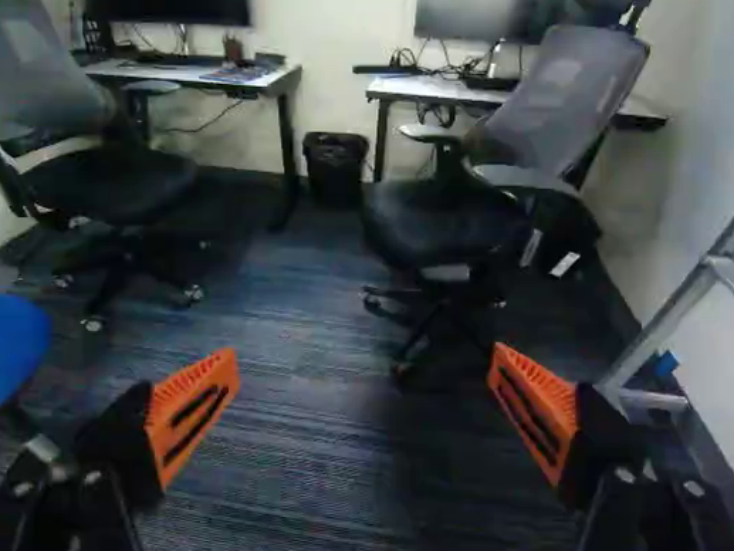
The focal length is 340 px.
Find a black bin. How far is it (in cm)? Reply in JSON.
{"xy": [335, 162], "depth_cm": 193.2}
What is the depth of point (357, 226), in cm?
196.8
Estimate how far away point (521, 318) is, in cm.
147.6
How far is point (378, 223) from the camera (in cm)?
103.9
